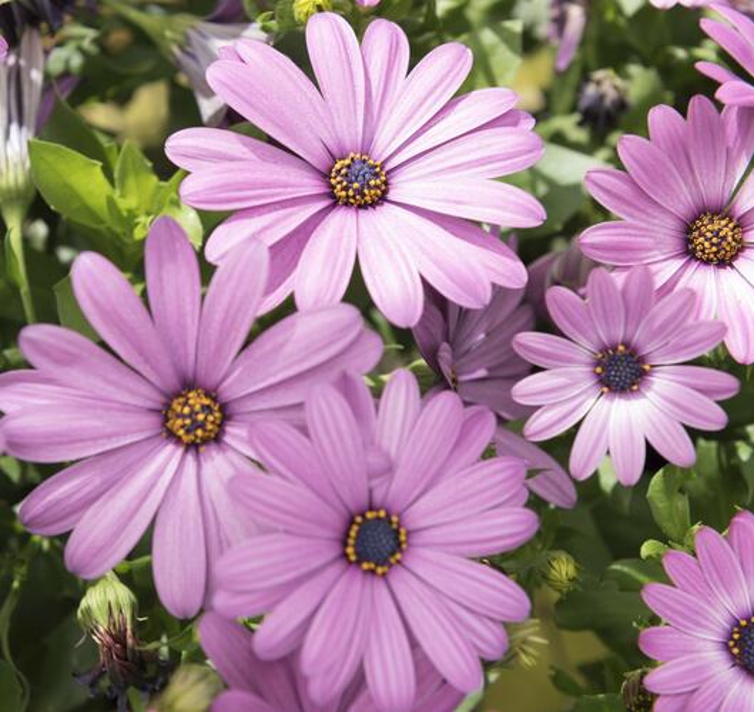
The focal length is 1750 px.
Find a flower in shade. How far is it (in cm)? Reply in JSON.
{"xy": [163, 406], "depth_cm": 31.2}
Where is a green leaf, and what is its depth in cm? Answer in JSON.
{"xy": [71, 182], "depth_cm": 36.2}
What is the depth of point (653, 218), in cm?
34.4
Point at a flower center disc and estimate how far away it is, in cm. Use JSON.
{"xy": [375, 541], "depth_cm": 30.1}
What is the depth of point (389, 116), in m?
0.338
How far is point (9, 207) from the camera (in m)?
0.371
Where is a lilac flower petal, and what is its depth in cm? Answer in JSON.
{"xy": [181, 543], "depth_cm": 29.9}
